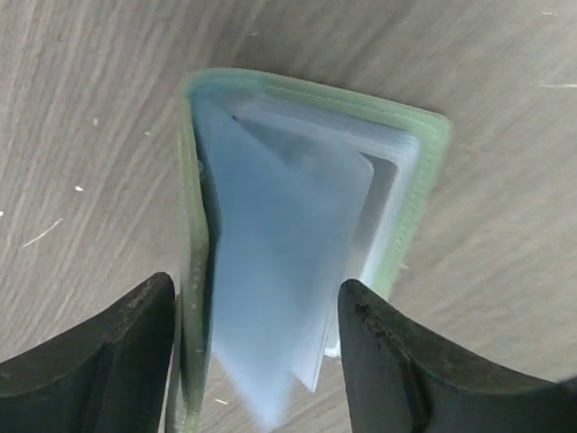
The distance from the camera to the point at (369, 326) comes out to 4.1 inches.
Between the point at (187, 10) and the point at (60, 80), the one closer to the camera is the point at (187, 10).
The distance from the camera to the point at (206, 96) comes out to 6.4 inches.
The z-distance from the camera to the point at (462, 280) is 7.1 inches.
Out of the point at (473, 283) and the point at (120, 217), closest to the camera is the point at (473, 283).
